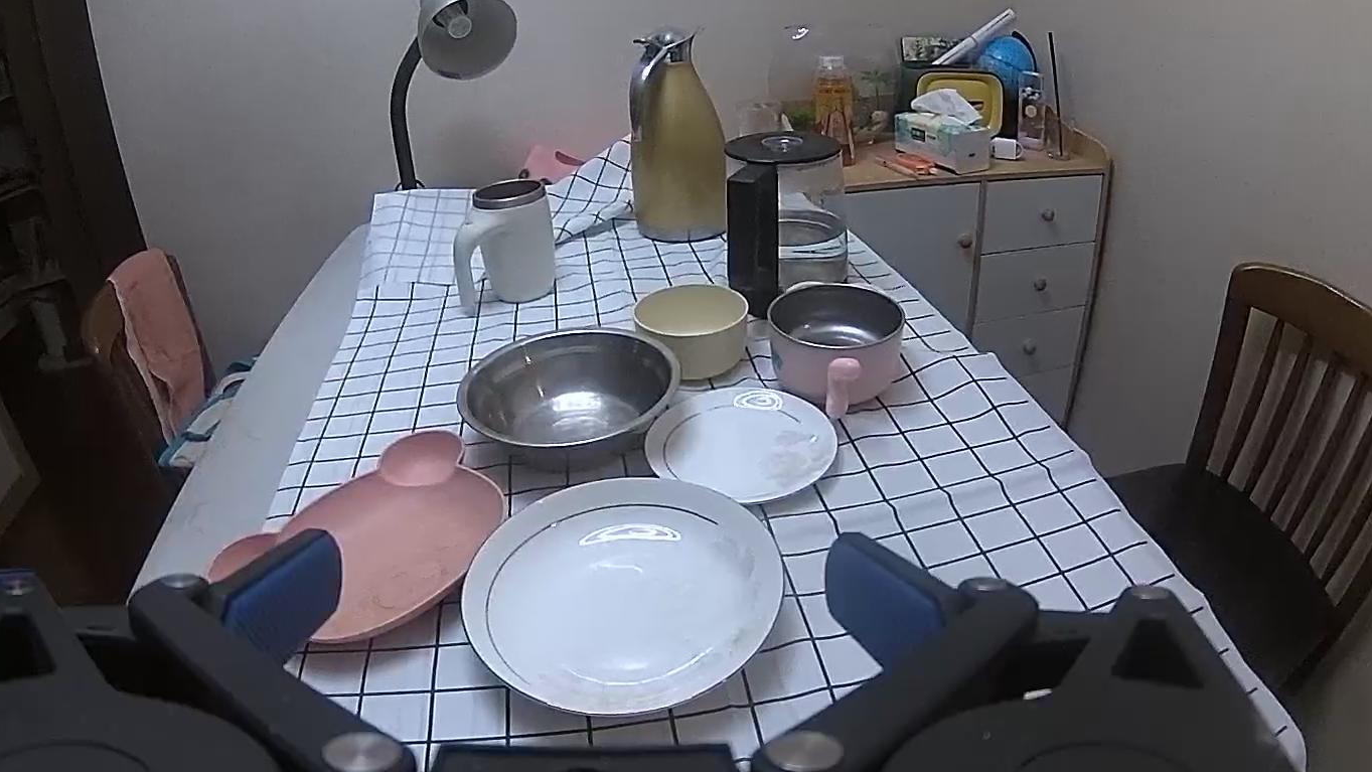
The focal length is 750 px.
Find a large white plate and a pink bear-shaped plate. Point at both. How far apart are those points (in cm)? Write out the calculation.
Large white plate: at (623, 589), depth ≈ 48.4 cm
Pink bear-shaped plate: at (392, 549), depth ≈ 54.0 cm
Offset across the image ≈ 17.2 cm
Depth offset = 54.0 - 48.4 = 5.6 cm
Distance = sqrt(offset across the image^2 + depth offset^2) = sqrt(17.2^2 + 5.6^2) = 18.1 cm
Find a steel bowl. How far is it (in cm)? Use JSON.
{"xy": [568, 395], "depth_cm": 69.4}
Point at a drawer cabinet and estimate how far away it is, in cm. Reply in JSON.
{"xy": [995, 262], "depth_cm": 116.9}
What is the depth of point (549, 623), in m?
0.46
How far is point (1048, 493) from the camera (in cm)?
49.2
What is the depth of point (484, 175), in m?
1.38
